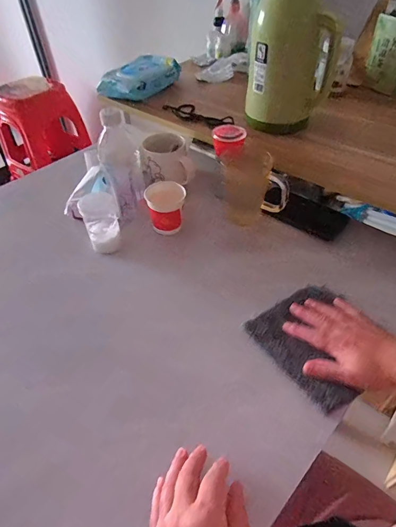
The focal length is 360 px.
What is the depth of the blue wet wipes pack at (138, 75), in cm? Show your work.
Opposite edges: (102, 95), (175, 59)
Physical size ≈ 20.6 cm
Apparent size = √((175 - 102)² + (95 - 59)²) = 81 px
Depth = focal length · physical size / apparent size = 360 · 20.6 / 81 = 91.6 cm
